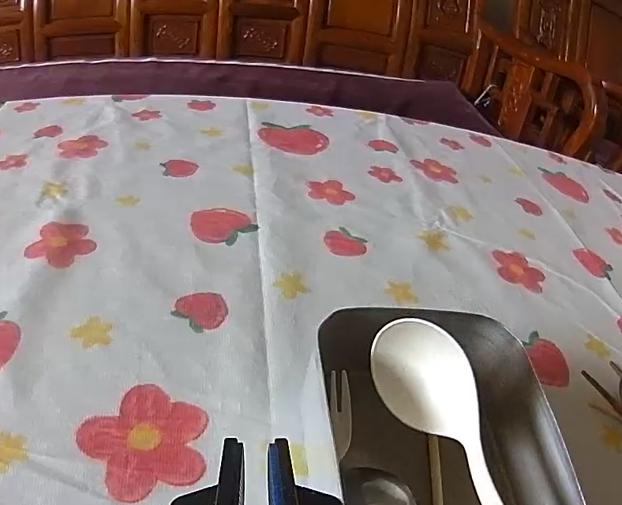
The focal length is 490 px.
the spot at (85,435) depth estimate ... 21.9 cm
the spot at (28,87) camera distance ... 89.4 cm
estimated depth of the spot at (551,107) ... 89.5 cm
far object the spot at (503,403) vs the spot at (462,125) ... the spot at (462,125)
dist the spot at (28,87) to the spot at (609,38) ... 162.6 cm
the spot at (609,38) camera distance ... 123.1 cm
